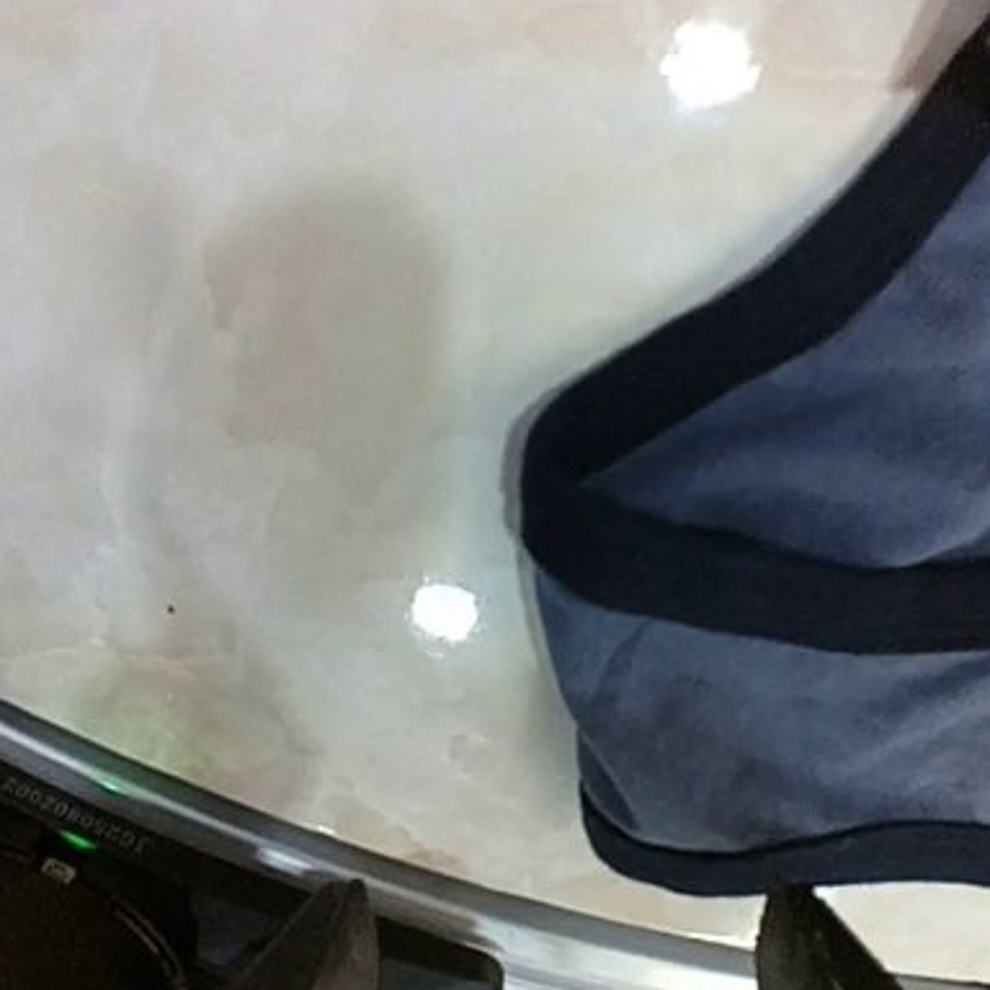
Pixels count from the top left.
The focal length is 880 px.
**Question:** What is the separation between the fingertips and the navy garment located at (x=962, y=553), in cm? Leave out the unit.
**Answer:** 9.5

